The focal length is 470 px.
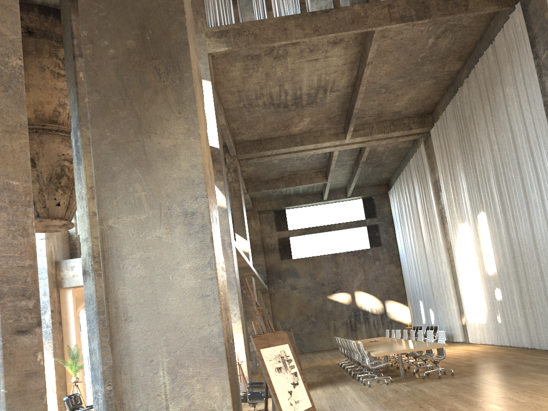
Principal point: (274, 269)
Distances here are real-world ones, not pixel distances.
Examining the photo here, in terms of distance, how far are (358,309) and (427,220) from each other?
8.20 meters

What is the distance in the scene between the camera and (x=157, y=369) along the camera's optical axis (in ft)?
14.3

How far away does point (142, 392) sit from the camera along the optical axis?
14.2ft

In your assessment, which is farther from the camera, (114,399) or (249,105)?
(249,105)

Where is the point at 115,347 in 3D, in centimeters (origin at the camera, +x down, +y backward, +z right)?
(73, -439, -148)

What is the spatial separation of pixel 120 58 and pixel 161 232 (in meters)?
1.86

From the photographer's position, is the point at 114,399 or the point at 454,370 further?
the point at 454,370

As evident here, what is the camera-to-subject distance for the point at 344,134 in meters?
19.2

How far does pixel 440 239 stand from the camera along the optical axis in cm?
1987

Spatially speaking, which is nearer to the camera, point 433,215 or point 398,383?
point 398,383

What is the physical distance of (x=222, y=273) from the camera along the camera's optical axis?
4.83m

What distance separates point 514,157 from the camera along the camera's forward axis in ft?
42.2

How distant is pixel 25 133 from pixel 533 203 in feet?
39.4

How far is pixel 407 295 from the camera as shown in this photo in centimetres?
2670

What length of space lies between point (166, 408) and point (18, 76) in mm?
3234

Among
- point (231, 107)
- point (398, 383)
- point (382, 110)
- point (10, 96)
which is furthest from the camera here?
point (382, 110)

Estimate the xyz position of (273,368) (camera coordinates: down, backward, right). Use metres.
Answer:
(0.93, -4.38, -0.01)

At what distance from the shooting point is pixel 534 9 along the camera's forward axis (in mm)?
11244

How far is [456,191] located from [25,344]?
16391mm

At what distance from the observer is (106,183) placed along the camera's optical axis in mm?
4594

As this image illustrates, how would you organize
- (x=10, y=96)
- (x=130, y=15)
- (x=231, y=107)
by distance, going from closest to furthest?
(x=10, y=96)
(x=130, y=15)
(x=231, y=107)

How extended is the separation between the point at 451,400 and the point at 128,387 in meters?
5.69

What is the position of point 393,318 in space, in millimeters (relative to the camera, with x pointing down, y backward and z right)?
(2876, -27571, 7012)
